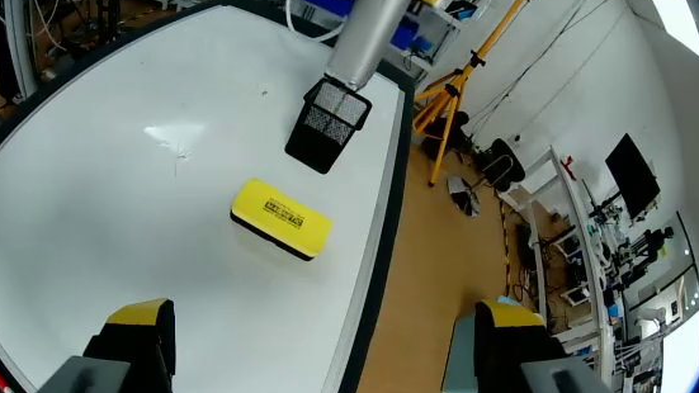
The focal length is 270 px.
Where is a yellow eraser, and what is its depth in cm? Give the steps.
Position in the image: (263, 209)
Endpoints: (238, 195), (324, 244)
Apparent span = √((324 - 238)² + (244 - 195)²) = 99 px
Real span ≈ 10.8 cm
Depth = focal length · real span / apparent span = 270 · 10.8 / 99 = 29.5 cm
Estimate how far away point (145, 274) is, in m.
0.215
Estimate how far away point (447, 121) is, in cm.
166.5
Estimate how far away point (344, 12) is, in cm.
157.8
